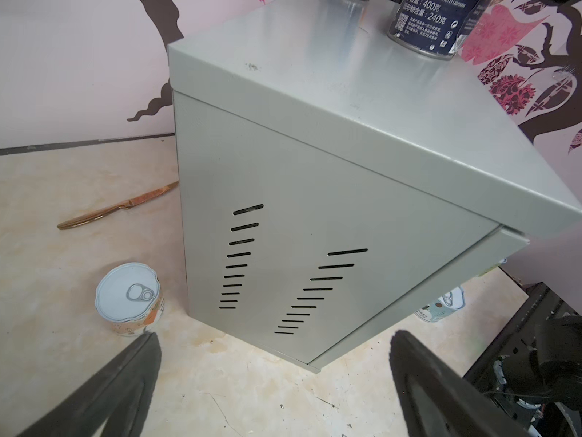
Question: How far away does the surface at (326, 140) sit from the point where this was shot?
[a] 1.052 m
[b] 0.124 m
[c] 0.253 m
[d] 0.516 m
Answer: b

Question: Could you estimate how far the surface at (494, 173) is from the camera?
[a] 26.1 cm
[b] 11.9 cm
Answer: b

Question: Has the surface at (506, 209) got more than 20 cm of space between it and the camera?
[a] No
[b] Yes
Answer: a

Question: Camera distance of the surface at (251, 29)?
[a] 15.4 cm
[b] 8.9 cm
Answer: a

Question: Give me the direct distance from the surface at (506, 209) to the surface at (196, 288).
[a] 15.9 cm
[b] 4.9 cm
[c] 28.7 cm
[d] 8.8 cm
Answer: c

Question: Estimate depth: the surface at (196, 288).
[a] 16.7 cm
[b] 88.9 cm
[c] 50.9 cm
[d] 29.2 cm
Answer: d

